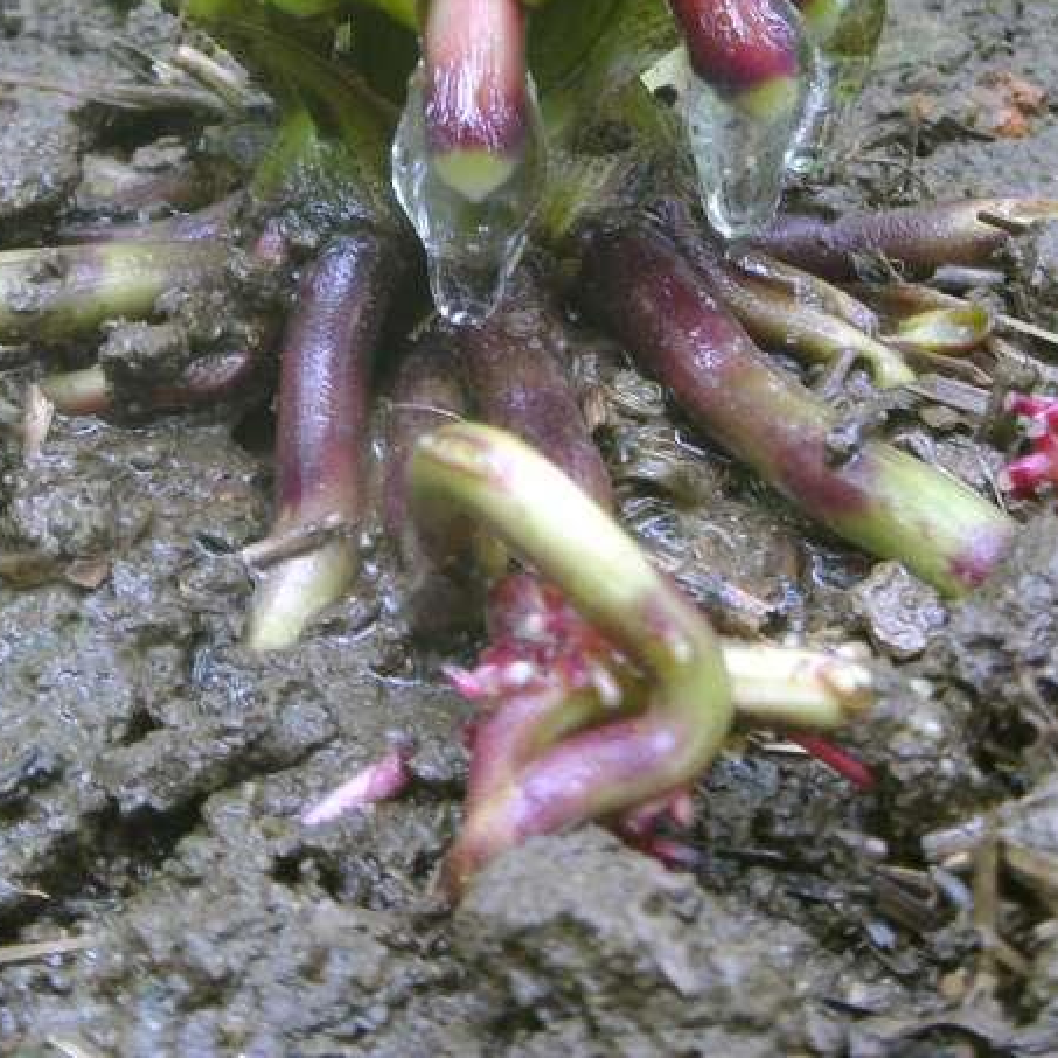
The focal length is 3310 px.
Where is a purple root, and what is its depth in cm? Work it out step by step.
Position in the image: (783, 414)
Opposite edges: (587, 255), (979, 582)
Apparent size = √((979 - 587)² + (582 - 255)²) = 510 px
True size ≈ 5.1 cm
Depth = focal length × true size / apparent size = 3310 × 5.1 / 510 = 33.1 cm
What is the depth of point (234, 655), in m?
0.33
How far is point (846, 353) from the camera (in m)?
0.35
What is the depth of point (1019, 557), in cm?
31.3
